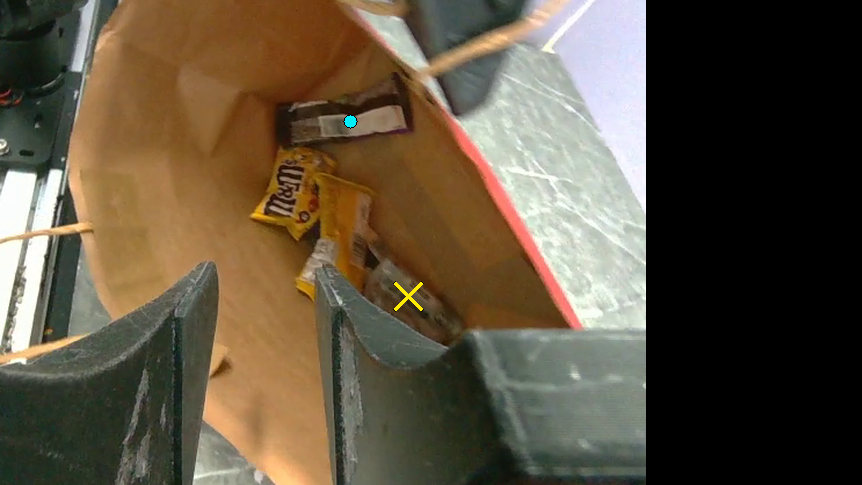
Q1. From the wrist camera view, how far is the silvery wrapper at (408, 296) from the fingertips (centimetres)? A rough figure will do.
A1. 28 centimeters

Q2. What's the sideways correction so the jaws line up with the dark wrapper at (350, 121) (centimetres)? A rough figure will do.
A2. right 7 centimeters

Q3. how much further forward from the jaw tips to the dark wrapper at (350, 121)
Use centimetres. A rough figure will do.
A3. 27 centimeters

